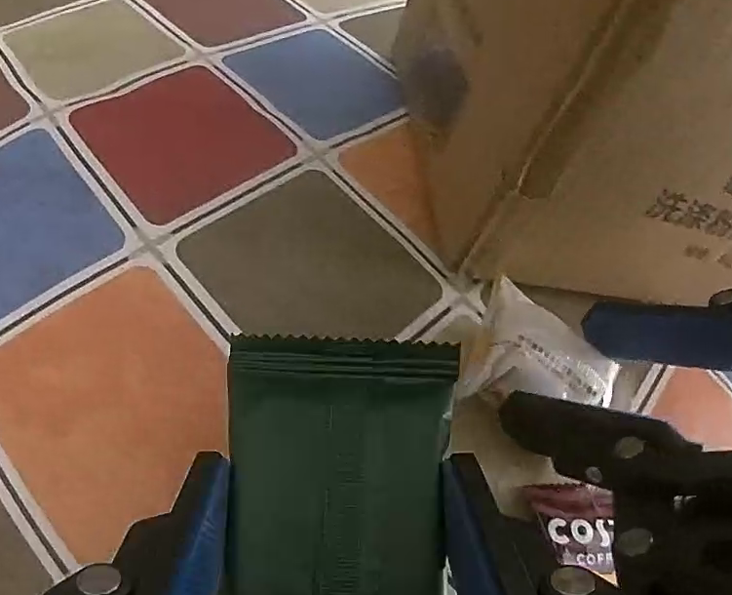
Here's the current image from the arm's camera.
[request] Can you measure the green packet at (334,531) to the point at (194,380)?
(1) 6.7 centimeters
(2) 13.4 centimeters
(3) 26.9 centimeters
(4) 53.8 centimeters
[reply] 1
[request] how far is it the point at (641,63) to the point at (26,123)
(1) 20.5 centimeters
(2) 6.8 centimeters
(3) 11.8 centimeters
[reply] 1
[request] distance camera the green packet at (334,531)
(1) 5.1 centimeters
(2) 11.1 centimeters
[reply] 2
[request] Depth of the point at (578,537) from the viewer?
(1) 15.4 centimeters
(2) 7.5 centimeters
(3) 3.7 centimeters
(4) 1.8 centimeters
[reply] 1
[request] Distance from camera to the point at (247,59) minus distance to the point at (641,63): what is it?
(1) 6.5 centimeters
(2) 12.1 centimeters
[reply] 2
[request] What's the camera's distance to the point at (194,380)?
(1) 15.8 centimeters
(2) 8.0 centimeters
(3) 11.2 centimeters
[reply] 1
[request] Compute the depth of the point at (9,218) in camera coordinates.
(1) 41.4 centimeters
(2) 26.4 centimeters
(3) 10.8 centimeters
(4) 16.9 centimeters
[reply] 4
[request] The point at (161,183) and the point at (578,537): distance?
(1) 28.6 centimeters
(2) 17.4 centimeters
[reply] 2
